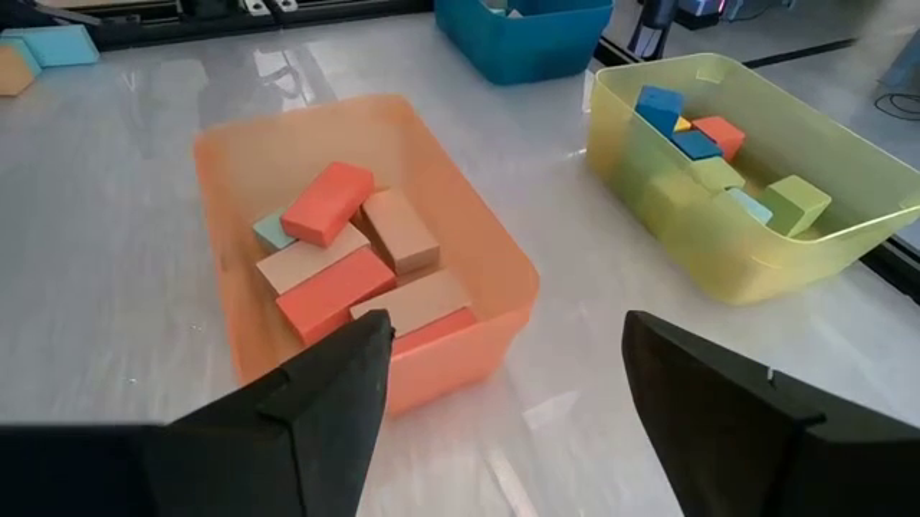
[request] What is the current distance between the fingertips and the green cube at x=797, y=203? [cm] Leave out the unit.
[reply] 29.2
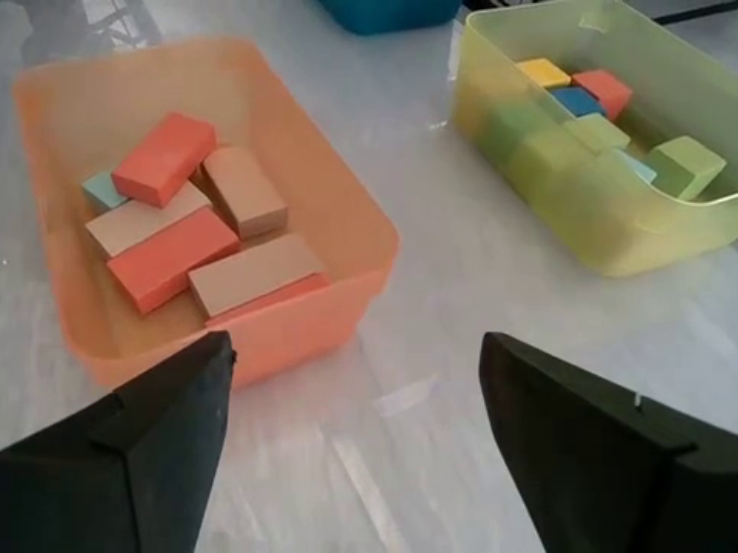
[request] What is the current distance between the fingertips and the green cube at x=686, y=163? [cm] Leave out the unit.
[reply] 29.6
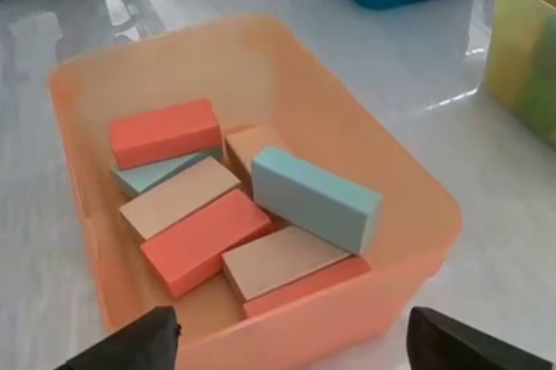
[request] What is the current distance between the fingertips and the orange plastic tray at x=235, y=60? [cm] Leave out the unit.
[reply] 20.6
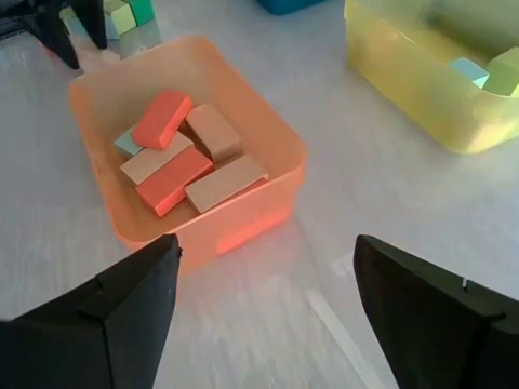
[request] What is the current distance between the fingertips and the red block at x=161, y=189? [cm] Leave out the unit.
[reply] 18.1
